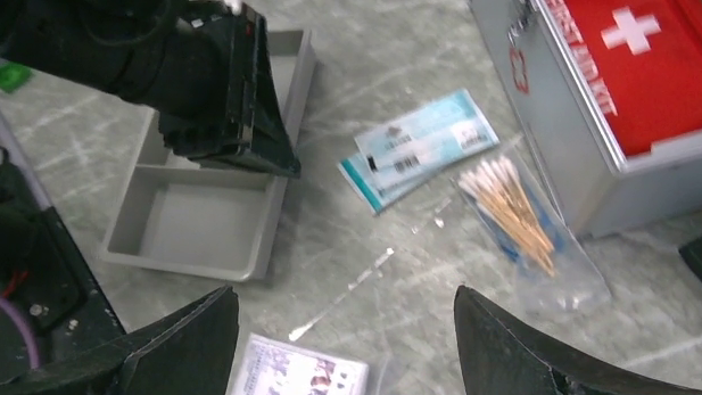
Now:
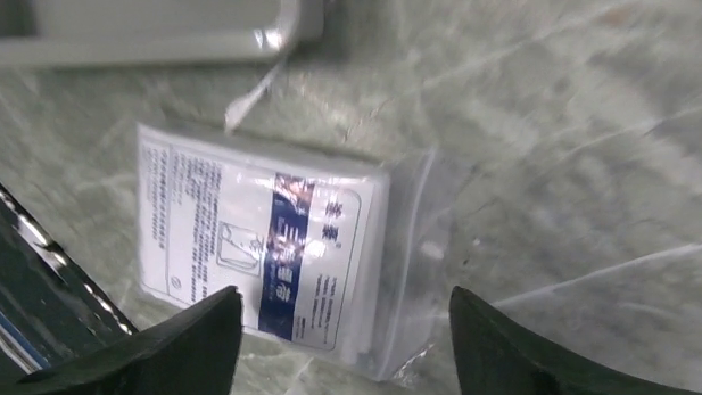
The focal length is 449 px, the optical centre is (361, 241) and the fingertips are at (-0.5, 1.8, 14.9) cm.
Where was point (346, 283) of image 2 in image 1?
out of view
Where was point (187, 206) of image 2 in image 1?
[269, 373]
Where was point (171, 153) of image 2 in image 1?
[267, 346]
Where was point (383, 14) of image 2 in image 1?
[370, 298]
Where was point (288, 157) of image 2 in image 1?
[323, 352]
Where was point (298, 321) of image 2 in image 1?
out of view
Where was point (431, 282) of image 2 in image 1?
out of view
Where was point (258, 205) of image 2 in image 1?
[307, 373]
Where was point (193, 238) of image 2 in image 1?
[269, 390]
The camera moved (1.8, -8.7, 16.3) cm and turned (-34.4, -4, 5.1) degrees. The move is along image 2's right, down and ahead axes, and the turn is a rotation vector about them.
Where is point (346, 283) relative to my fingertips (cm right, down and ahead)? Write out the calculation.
In image 1: out of view, so can't triangulate
Depth: about 14.4 cm
Right of the camera = (x - centre x) * depth / focal length = (346 - 361) * 14.4 / 449 = -0.5 cm
Down from the camera = (y - centre y) * depth / focal length = (283 - 241) * 14.4 / 449 = 1.3 cm
From the fingertips = (right, down, depth) - fingertips = (-0.5, 1.3, 14.4) - (-0.5, 1.8, 14.9) = (0.0, -0.5, -0.5) cm
Is that point where the fingertips would close? yes
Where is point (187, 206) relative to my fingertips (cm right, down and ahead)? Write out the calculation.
In image 1: (269, 373)
Lens distortion: small
With the camera's turn undone = (269, 373) rotated by (34.4, 4, -5.1) degrees = (301, 102)
Parallax in x = 301 - 187 = 114 px
Pixels from centre = 301 - 361 = -60 px
Depth = (focal length * move right - pixels from centre * move ahead) / parallax = (449 * 1.8 - (-60) * 16.3) / 114 = (808.2 - (-978)) / 114 = 1786.2 / 114 = 15.7 cm
Right of the camera = (x - centre x) * depth / focal length = (187 - 361) * 15.7 / 449 = -6.1 cm
Down from the camera = (y - centre y) * depth / focal length = (206 - 241) * 15.7 / 449 = -1.2 cm
From the fingertips = (right, down, depth) - fingertips = (-6.1, -1.2, 15.7) - (-0.5, 1.8, 14.9) = (-5.6, -3.0, 0.8) cm
Is that point where the fingertips would close? no
